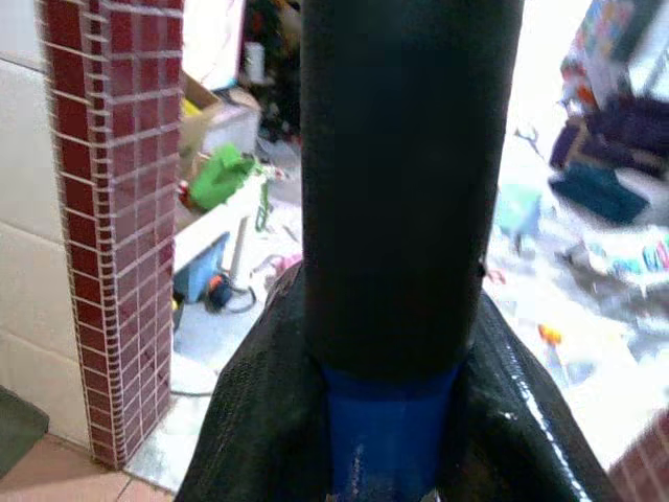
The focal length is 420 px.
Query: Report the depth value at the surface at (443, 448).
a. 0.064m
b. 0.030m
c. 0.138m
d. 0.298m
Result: a.
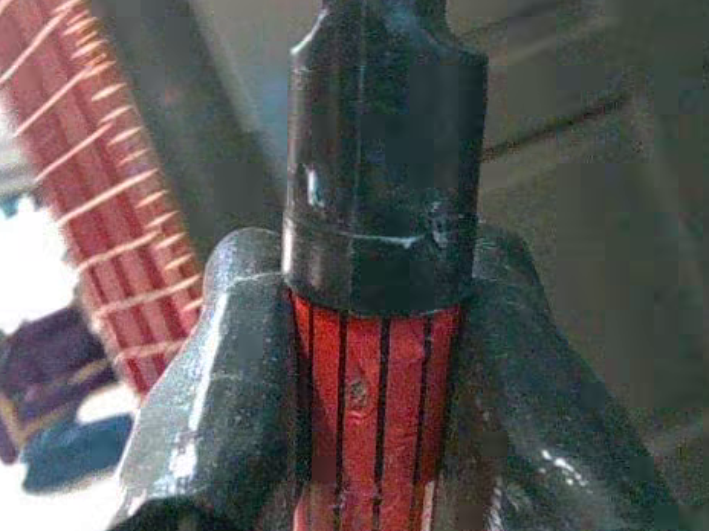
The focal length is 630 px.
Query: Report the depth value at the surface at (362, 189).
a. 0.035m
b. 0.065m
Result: b.
